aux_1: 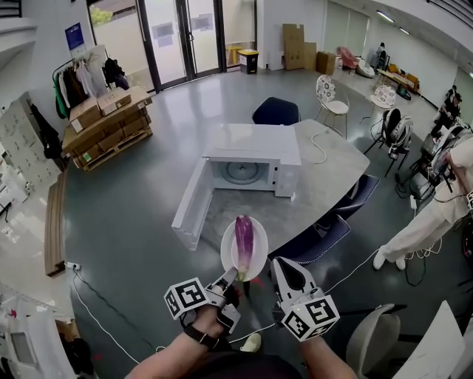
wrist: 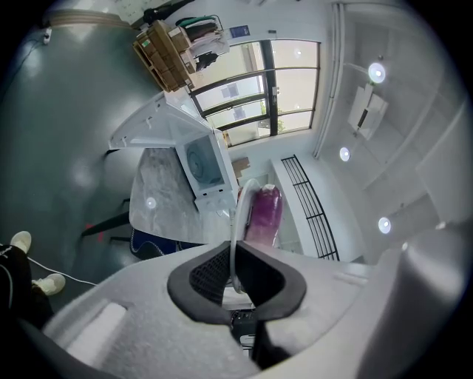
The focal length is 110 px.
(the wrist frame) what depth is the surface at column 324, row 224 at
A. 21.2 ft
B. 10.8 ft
B
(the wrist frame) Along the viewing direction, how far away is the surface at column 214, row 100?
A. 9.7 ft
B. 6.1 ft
A
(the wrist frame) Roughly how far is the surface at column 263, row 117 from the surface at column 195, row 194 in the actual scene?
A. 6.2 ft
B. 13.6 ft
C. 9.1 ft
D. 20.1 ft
B
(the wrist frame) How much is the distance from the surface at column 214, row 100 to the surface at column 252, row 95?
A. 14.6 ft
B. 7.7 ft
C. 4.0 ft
C
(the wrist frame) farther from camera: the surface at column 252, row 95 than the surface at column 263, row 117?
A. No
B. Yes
A
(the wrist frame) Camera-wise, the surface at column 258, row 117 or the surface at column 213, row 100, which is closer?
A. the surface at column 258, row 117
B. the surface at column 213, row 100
B
